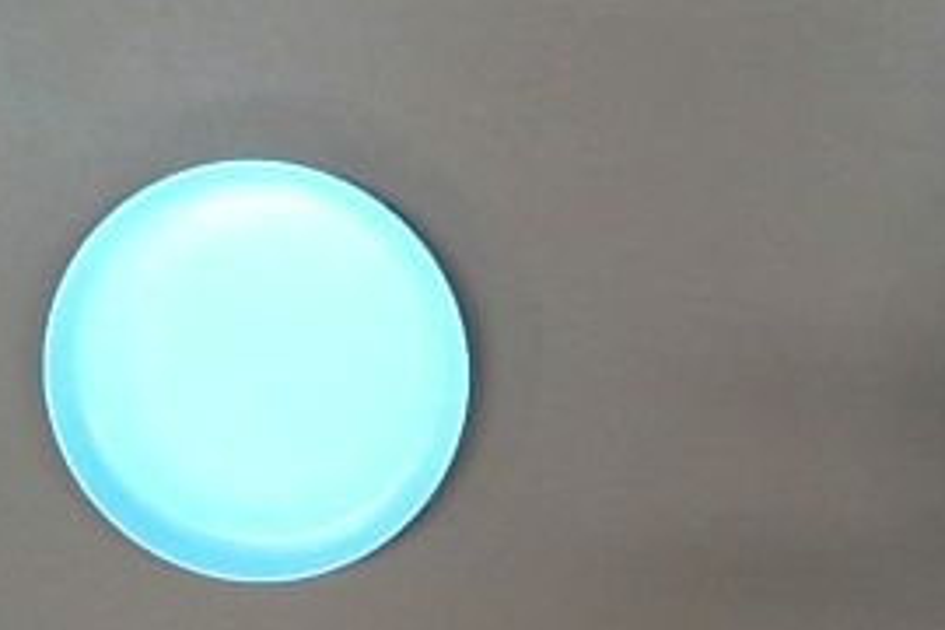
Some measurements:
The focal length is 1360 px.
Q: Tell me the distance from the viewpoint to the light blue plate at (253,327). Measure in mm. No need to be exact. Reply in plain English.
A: Measured from the camera, the light blue plate at (253,327) is 602 mm away.
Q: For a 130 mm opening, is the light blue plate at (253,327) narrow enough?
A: No
